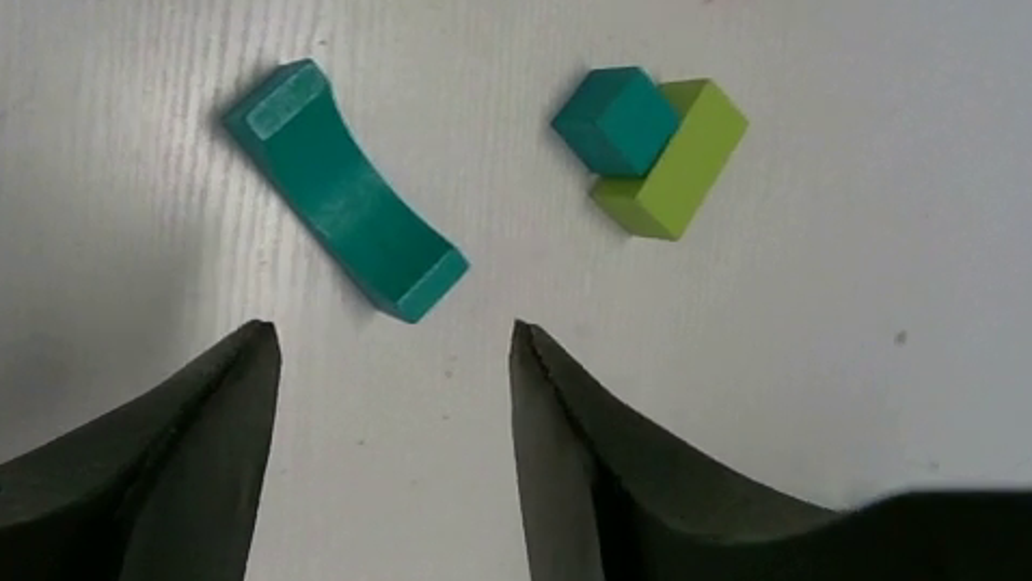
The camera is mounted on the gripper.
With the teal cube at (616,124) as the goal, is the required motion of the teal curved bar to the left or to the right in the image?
Right
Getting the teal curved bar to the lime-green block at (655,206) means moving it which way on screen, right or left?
Right
